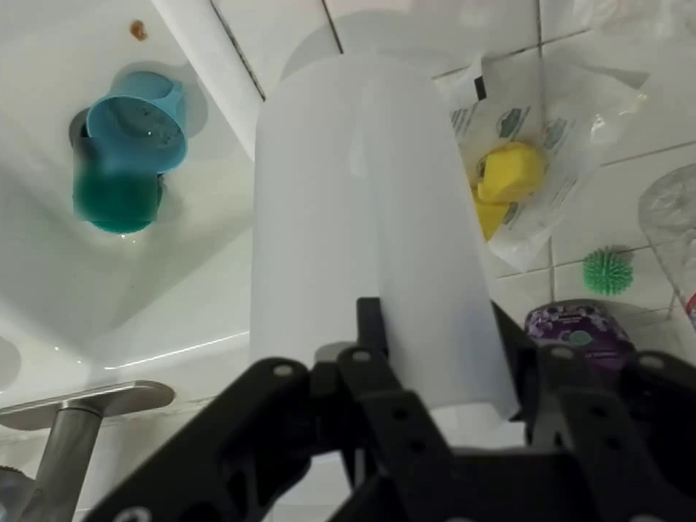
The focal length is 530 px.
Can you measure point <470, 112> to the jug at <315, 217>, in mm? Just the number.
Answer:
215
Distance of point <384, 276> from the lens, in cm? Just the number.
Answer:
15.9
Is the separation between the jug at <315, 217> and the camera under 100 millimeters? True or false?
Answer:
false
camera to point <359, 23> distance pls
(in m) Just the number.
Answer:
0.306
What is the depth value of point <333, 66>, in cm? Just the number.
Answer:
21.3
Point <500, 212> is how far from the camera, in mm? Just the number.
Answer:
392
